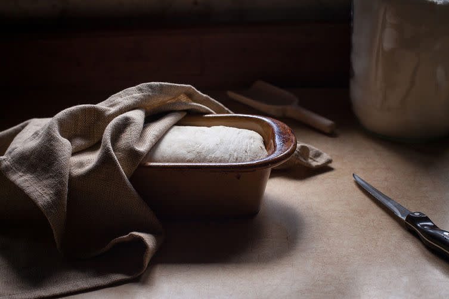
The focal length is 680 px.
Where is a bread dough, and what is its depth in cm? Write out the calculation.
Location: (207, 146)
Edge pixels: (152, 147), (263, 143)
Apparent size = √((263 − 152)² + (147 − 143)²) = 111 px
Physical size ≈ 13.1 cm
Distance from the camera = focal length × physical size / apparent size = 680 × 13.1 / 111 = 80.3 cm
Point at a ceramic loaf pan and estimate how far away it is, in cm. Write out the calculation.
Location: (214, 177)
Edge pixels: (146, 202), (296, 139)
Apparent size = √((296 − 146)² + (202 − 139)²) = 163 px
Physical size ≈ 18.7 cm
Distance from the camera = focal length × physical size / apparent size = 680 × 18.7 / 163 = 78.0 cm
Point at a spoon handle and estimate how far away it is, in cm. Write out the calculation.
Location: (310, 118)
Edge pixels: (285, 108), (334, 128)
Apparent size = √((334 − 285)² + (128 − 108)²) = 53 px
Physical size ≈ 8.0 cm
Distance from the camera = focal length × physical size / apparent size = 680 × 8.0 / 53 = 102.6 cm
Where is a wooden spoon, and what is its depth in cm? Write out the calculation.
Location: (281, 105)
Edge pixels: (228, 90), (334, 126)
Apparent size = √((334 − 228)² + (126 − 90)²) = 112 px
Physical size ≈ 17.9 cm
Distance from the camera = focal length × physical size / apparent size = 680 × 17.9 / 112 = 108.7 cm
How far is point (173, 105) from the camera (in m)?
0.876
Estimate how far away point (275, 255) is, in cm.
77.0
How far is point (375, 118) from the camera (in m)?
0.991
